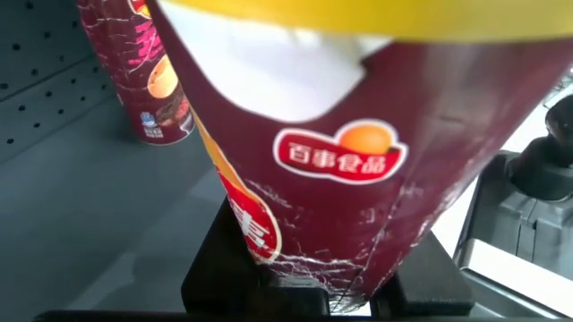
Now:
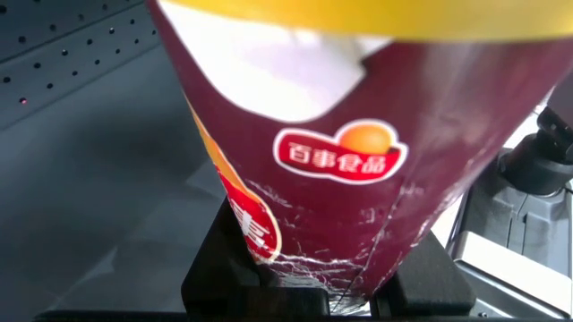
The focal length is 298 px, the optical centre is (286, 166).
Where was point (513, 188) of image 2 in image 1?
[521, 193]
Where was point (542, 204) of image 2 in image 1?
[552, 210]
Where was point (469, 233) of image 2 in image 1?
[476, 241]
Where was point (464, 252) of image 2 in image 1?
[470, 260]
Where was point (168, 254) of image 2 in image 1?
[172, 263]
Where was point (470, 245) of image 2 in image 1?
[477, 252]
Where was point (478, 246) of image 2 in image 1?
[485, 253]
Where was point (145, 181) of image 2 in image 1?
[151, 193]
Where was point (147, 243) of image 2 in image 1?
[152, 253]
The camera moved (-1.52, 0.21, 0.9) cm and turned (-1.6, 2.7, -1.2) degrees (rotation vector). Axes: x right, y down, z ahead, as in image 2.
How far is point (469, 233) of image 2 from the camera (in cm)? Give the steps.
In image 1: (476, 241)
Lens distortion: small
With the camera's turn undone = (476, 241) rotated by (1.6, -2.7, 1.2) degrees = (454, 234)
Shift in x = 454 - 469 = -15 px
Pixels from centre = 454 - 286 = 168 px
Depth = (focal length * move right - pixels from centre * move ahead) / shift = (298 * (-1.52) - 168 * 0.9) / (-15) = (-452.96 - 151.2) / (-15) = -604.16 / (-15) = 40.3 cm
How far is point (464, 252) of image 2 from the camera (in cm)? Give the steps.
In image 1: (470, 260)
Lens distortion: small
With the camera's turn undone = (470, 260) rotated by (1.6, -2.7, 1.2) degrees = (448, 252)
Shift in x = 448 - 464 = -16 px
Pixels from centre = 448 - 286 = 162 px
Depth = (focal length * move right - pixels from centre * move ahead) / shift = (298 * (-1.52) - 162 * 0.9) / (-16) = (-452.96 - 145.8) / (-16) = -598.76 / (-16) = 37.4 cm
